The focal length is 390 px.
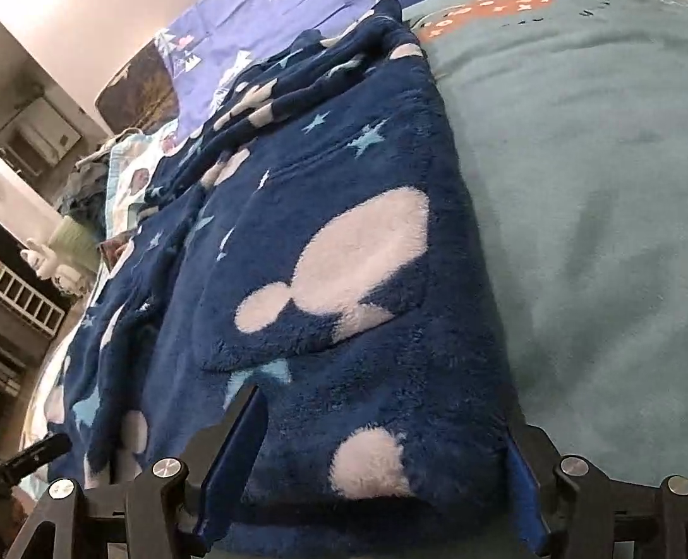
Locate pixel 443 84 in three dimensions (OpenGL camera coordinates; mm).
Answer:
(63, 128, -226)

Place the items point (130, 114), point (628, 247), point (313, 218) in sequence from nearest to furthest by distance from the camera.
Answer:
point (628, 247), point (313, 218), point (130, 114)

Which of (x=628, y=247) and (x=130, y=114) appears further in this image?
(x=130, y=114)

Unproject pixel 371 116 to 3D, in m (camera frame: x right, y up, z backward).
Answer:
(0.015, 0.095, -0.213)

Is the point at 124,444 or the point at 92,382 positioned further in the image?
the point at 92,382

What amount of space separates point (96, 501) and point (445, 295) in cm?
11.0

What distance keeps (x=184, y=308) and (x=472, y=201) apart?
6.75 inches

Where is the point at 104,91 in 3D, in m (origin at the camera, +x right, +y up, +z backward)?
(-1.037, 0.805, -1.295)

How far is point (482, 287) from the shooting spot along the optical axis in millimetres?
119

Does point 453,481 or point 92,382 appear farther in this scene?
point 92,382

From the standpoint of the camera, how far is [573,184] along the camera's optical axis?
13.0 centimetres

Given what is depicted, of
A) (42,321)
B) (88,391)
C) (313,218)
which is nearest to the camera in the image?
(313,218)

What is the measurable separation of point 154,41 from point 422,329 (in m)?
1.632

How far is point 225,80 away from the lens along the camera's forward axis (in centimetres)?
108.9

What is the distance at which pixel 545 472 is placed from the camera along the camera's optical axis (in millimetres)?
69

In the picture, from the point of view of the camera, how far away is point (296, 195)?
0.205m

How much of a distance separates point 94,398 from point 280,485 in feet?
0.608

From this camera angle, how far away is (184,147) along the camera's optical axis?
48.4 cm

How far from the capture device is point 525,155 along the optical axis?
0.502 feet

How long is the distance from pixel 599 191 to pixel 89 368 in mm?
334

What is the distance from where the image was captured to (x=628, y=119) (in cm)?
13.2

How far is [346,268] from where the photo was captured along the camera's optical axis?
0.469ft

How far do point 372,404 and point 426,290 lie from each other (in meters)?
0.038
